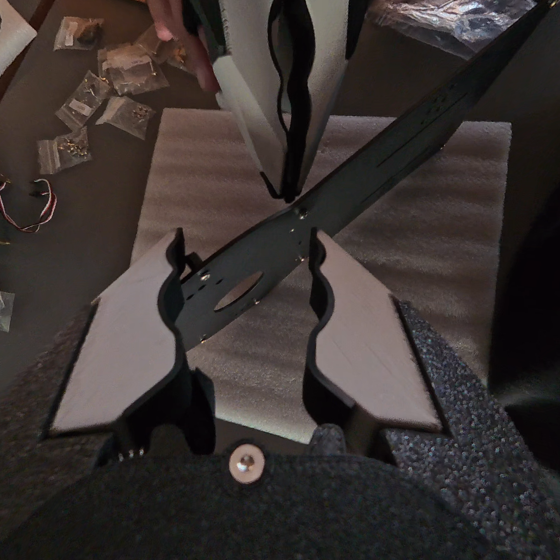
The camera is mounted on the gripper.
Query: Find the distance between the grey foam sheet @ (201, 171) and the camera.
Result: 29.1 centimetres
Query: I'm wondering how far the grey foam sheet @ (201, 171) is from point (250, 73).
Result: 18.2 centimetres
Query: I'm trying to figure out if point (486, 426) or point (232, 538) is closer to the camera. Which?
Result: Point (232, 538)
Query: Which is the closer of the two, point (59, 20) or point (449, 193)?
Result: Point (449, 193)
Query: Which is the closer of the two, point (250, 73) or point (150, 418)?
Result: Point (150, 418)
Query: Tell me the distance between the camera and point (321, 413).
Result: 7.9 centimetres
Query: How far apart, point to point, are point (59, 20) and point (449, 193)?
Result: 46.8 centimetres
